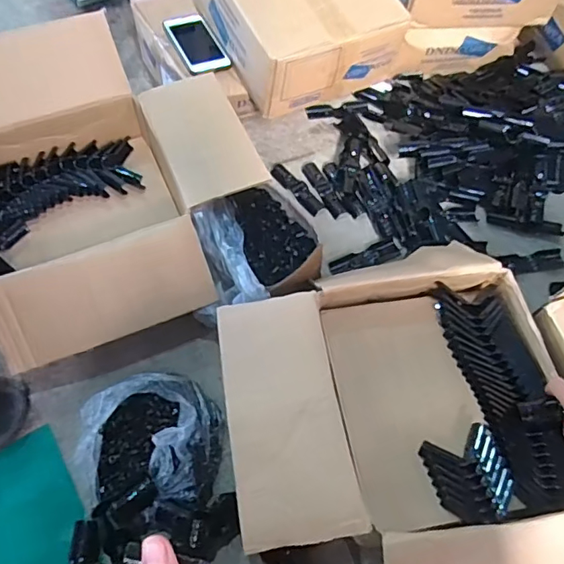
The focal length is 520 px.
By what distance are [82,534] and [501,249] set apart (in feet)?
2.535

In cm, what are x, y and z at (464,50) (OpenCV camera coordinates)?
(37.0, -46.9, 106.2)

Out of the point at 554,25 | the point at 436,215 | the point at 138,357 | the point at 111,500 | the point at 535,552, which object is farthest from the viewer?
the point at 554,25

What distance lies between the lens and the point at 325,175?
974 millimetres

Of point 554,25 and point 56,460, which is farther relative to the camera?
point 554,25

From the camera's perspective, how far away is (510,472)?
633mm

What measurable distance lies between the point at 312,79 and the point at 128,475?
2.227ft

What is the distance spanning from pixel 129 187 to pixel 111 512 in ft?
1.685

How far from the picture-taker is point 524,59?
115.7cm

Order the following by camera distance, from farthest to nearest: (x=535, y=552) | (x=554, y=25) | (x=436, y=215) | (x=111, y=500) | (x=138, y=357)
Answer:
(x=554, y=25) → (x=436, y=215) → (x=138, y=357) → (x=111, y=500) → (x=535, y=552)

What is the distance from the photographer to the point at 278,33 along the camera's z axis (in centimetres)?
82.8

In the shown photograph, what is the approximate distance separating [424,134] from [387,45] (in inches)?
6.87

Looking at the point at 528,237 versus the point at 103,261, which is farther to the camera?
the point at 528,237

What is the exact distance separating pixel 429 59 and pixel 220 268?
66.0 cm

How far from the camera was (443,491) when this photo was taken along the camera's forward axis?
633 mm

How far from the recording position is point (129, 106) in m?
0.910

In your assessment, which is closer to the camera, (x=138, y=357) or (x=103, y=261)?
(x=103, y=261)

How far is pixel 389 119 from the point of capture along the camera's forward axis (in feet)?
3.402

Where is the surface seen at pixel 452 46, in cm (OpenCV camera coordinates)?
(34.2, -47.1, 104.8)

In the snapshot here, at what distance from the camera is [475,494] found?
0.604 m

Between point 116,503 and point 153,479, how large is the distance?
52 millimetres

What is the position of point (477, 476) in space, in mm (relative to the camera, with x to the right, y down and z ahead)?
(231, 229, 617)

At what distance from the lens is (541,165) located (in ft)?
3.128
